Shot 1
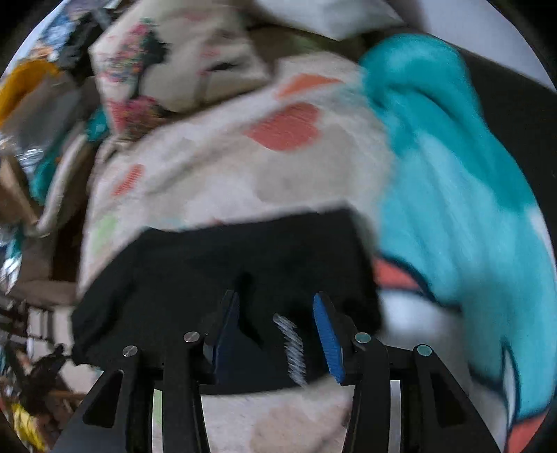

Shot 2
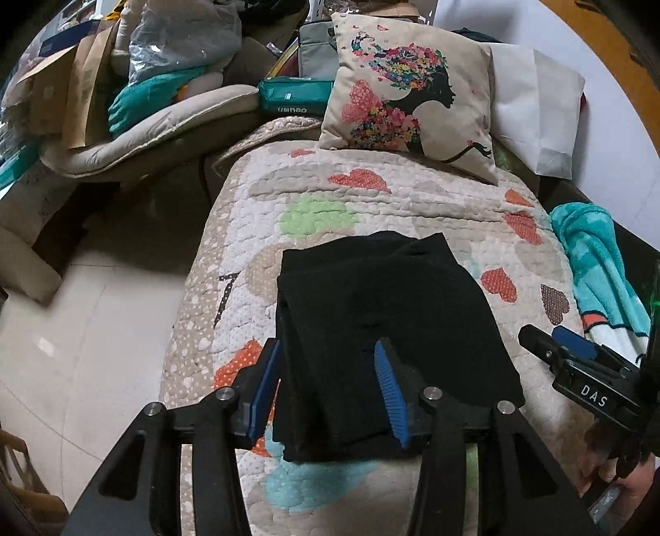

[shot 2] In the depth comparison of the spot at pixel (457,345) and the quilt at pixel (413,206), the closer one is the spot at pixel (457,345).
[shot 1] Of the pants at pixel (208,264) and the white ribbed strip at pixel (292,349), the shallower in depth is the white ribbed strip.
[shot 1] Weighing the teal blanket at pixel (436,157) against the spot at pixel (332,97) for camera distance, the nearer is the teal blanket at pixel (436,157).
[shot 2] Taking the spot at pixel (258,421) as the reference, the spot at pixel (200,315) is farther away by 16.5 cm.
